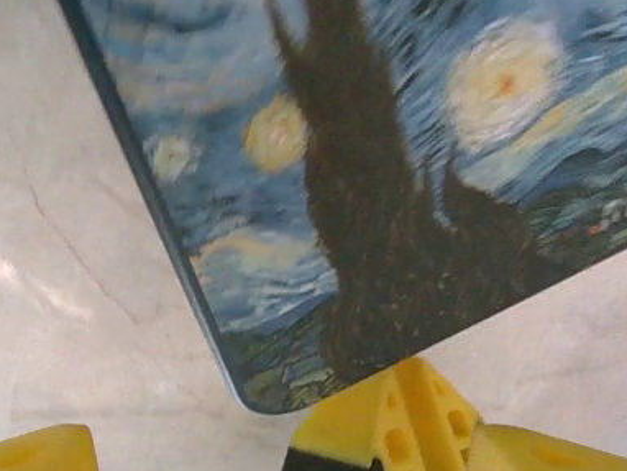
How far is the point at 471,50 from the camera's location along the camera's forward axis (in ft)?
0.33

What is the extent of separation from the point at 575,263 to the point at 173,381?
14.0 cm

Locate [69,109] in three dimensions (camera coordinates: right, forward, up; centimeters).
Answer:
(-6.0, 15.4, 3.1)

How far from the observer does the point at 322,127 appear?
3.79 inches

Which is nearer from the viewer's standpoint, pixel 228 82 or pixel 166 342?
pixel 228 82

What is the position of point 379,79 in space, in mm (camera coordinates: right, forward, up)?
(10, 96, 23)

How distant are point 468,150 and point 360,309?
0.04 meters

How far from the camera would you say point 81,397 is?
21.1 cm

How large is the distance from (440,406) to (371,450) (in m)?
0.04

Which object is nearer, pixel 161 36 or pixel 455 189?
pixel 161 36

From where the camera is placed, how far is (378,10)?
0.291ft

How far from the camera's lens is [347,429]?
8.12 inches

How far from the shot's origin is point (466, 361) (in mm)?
297

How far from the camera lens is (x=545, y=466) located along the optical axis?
0.08 m

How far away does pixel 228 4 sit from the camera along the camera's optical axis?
79mm

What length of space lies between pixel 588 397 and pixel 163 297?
273 mm

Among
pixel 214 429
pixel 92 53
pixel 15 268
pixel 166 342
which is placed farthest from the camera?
pixel 214 429

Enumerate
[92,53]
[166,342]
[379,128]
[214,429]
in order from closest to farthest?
[92,53], [379,128], [166,342], [214,429]

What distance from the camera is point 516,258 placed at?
0.14 m

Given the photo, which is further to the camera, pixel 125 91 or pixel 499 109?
pixel 499 109

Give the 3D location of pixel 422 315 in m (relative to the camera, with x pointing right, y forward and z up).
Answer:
(0.022, 0.134, -0.016)
